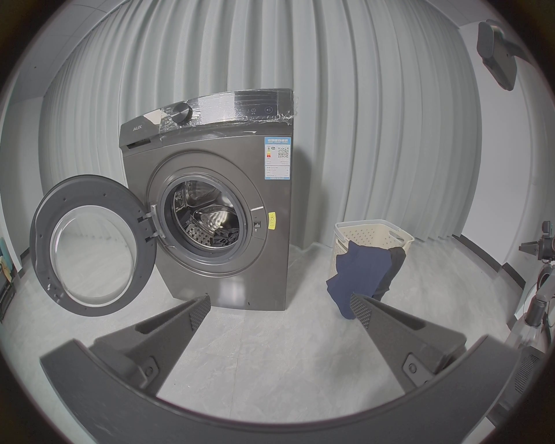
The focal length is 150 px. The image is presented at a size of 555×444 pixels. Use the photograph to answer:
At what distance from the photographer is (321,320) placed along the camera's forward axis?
60.0cm

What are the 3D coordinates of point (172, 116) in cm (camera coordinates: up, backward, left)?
(28.5, -30.0, 28.2)

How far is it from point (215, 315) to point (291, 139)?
775 mm

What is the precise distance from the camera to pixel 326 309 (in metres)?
0.65

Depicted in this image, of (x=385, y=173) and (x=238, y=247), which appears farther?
(x=385, y=173)

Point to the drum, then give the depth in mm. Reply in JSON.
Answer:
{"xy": [210, 223], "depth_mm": 801}

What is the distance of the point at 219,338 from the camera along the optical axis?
511 mm

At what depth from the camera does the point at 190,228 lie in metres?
0.75

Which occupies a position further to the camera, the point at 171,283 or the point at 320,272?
the point at 320,272

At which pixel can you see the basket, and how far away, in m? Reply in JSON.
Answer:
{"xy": [373, 235], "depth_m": 0.808}

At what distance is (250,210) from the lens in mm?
440

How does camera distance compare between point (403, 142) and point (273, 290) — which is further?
point (403, 142)

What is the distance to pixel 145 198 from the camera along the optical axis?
420 mm

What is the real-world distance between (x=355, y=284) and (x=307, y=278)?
0.36 metres

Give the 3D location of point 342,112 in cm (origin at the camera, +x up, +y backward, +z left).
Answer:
(66.3, -74.0, -39.6)

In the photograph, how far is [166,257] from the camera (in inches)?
20.52

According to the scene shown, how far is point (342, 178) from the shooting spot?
89.4 cm

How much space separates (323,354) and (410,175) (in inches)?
49.83

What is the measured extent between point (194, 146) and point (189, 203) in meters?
0.48
